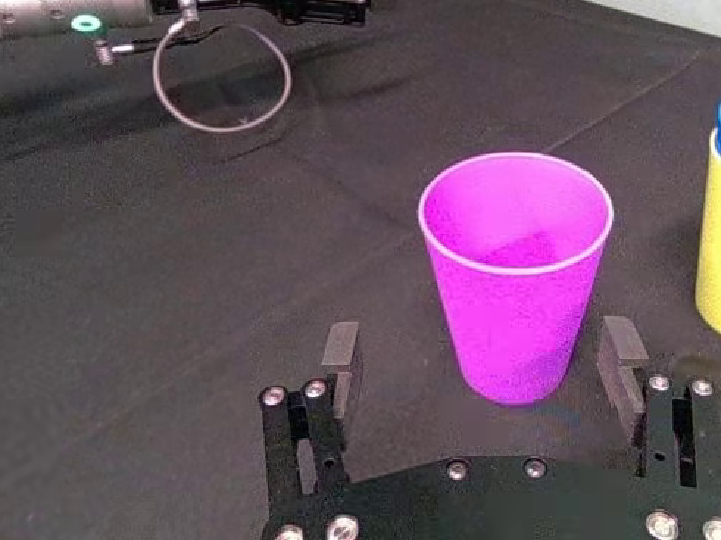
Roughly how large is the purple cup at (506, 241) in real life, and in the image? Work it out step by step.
Physical span ≈ 9.2 cm
Edges: (465, 378), (534, 153)
Span in pixels = √((534 − 465)² + (378 − 153)²) = 235 px
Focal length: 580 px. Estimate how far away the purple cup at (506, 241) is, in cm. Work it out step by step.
Depth = focal length × physical span ÷ span in pixels = 580 × 9.2 ÷ 235 = 22.7 cm
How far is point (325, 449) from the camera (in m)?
0.14
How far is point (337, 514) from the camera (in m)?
0.11
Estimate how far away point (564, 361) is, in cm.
21.8
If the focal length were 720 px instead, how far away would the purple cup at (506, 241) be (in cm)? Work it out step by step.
Depth = focal length × physical span ÷ span in pixels = 720 × 9.2 ÷ 235 = 28.2 cm
